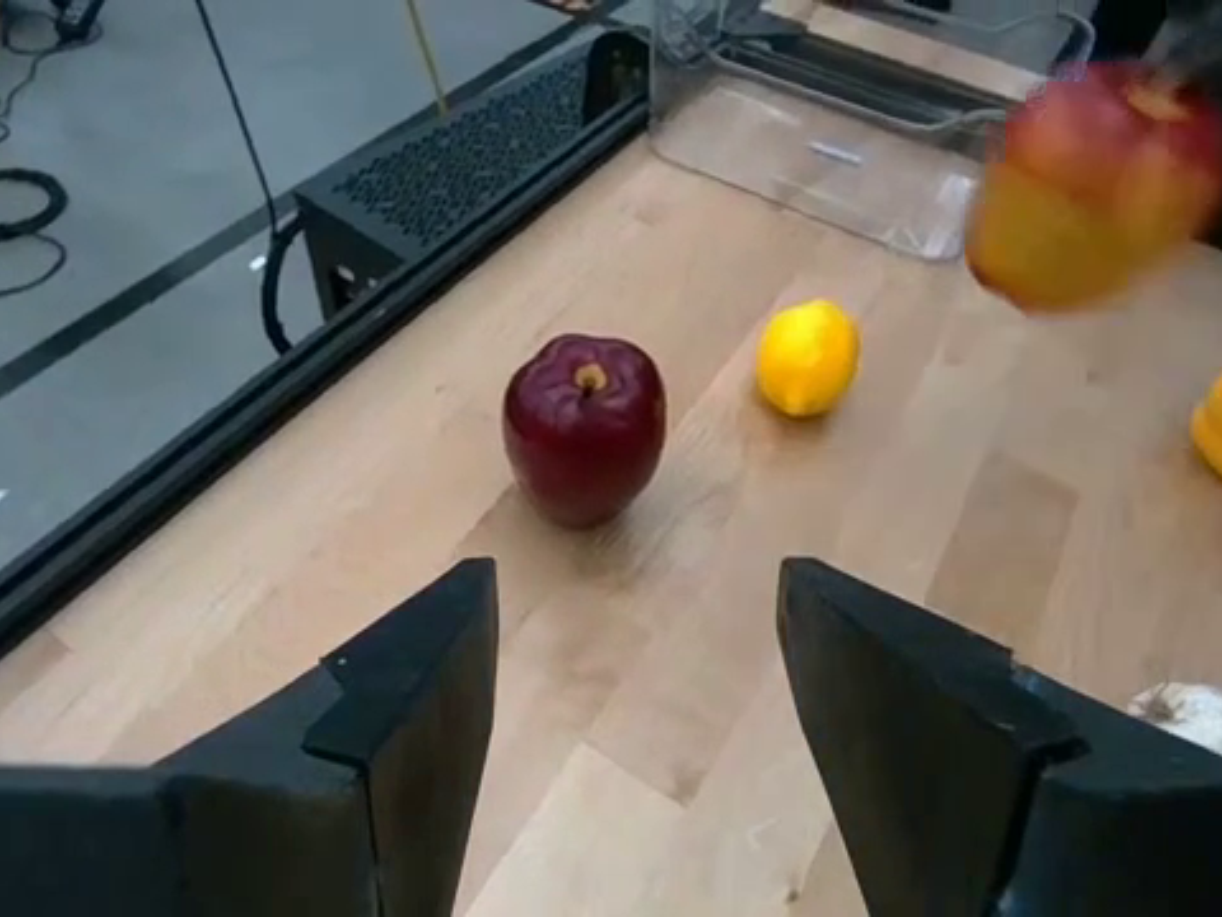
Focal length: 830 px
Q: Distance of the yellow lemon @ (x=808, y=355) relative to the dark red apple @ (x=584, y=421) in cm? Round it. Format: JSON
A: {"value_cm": 14}
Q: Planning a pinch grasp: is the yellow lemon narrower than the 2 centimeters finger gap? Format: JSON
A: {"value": false}
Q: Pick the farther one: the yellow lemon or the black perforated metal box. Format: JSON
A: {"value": "black perforated metal box"}
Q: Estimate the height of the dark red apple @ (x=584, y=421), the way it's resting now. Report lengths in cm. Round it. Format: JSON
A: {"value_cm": 8}
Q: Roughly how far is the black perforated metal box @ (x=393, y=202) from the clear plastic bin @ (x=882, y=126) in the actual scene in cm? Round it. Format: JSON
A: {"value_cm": 65}
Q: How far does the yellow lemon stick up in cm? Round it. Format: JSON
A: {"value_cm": 5}
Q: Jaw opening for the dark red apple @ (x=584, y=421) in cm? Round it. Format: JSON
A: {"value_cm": 7}
